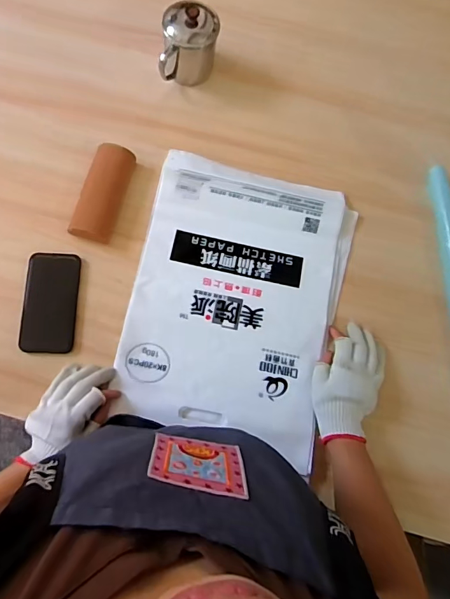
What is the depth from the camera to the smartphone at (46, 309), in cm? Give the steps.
Edge pixels: (54, 253), (44, 354)
Actual span across the line of sight ≈ 15.1 cm
Span in pixels = sqrt((54 - 44)^2 + (354 - 253)^2) = 101 px
Focal length ≈ 430 px
Distance = focal length * actual span / span in pixels = 430 * 15.1 / 101 = 64.3 cm
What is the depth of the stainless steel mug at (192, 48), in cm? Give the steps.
Edge pixels: (189, 0), (189, 86)
Actual span across the line of sight ≈ 14.2 cm
Span in pixels = 86 - 0 = 86 px
Distance = focal length * actual span / span in pixels = 430 * 14.2 / 86 = 71.0 cm
